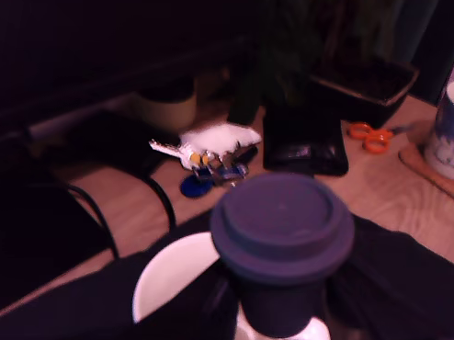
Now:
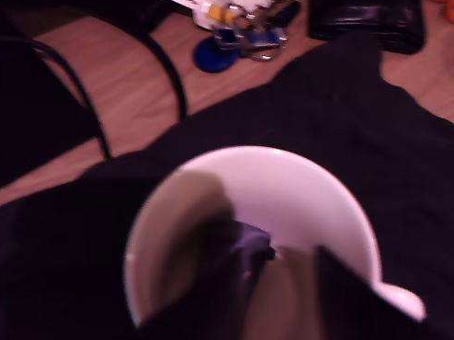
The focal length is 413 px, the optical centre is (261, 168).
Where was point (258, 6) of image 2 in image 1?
[227, 152]
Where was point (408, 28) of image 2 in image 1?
[334, 159]
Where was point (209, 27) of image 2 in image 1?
[191, 168]
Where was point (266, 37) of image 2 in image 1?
[233, 171]
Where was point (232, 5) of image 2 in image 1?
[207, 153]
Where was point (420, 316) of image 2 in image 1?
[324, 334]
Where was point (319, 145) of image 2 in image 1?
hidden
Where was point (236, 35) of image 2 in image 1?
[211, 172]
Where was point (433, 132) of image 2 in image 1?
[353, 227]
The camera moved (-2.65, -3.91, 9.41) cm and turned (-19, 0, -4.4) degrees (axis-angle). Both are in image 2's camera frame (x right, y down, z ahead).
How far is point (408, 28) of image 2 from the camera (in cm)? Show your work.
Match in image 1: (334, 159)
Lens distortion: small
Corrected for the turn = (334, 159) rotated by (19, 0, 4.4) degrees = (345, 22)
Disparity in x = 345 - 408 = -63 px
Pixels from centre = 345 - 261 = 84 px
Depth = (focal length * move right - pixels from centre * move ahead) / disparity = (413 * (-2.65) - 84 * 9.41) / (-63) = (-1094.45 - 790.44) / (-63) = -1884.89 / (-63) = 29.9 cm
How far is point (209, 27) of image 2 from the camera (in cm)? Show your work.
Match in image 1: (191, 168)
Lens distortion: small
Corrected for the turn = (191, 168) rotated by (19, 0, 4.4) degrees = (193, 20)
Disparity in x = 193 - 209 = -16 px
Pixels from centre = 193 - 261 = -68 px
Depth = (focal length * move right - pixels from centre * move ahead) / disparity = (413 * (-2.65) - (-68) * 9.41) / (-16) = (-1094.45 - (-639.88)) / (-16) = -454.57 / (-16) = 28.4 cm
